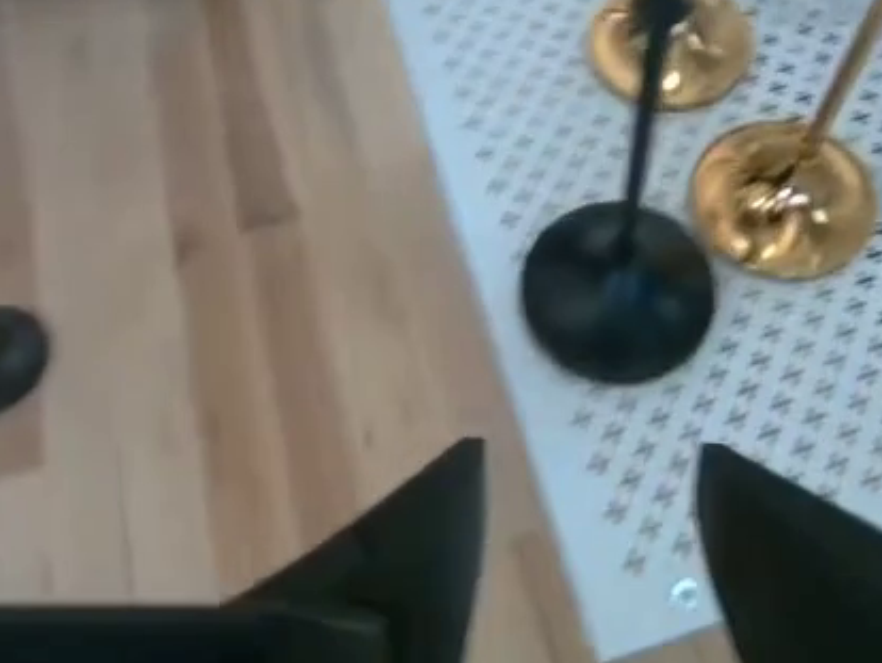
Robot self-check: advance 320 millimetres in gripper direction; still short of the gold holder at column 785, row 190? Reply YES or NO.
NO.

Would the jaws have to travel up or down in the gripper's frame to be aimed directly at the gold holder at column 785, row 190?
Up.

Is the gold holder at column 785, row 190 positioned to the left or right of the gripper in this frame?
right

